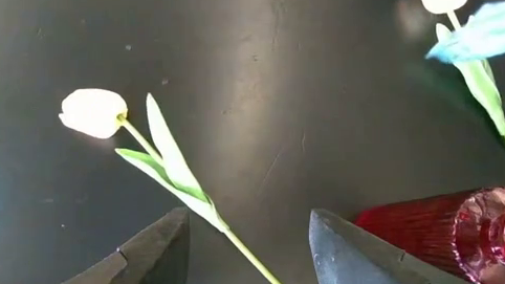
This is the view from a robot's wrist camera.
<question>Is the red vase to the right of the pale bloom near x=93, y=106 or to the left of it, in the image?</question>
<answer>right</answer>
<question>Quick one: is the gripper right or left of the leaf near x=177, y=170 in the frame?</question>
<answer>right</answer>
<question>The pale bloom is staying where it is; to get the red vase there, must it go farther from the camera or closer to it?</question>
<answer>farther</answer>
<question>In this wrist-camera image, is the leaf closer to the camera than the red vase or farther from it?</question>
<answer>farther</answer>
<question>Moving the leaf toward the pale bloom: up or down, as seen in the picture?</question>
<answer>up</answer>
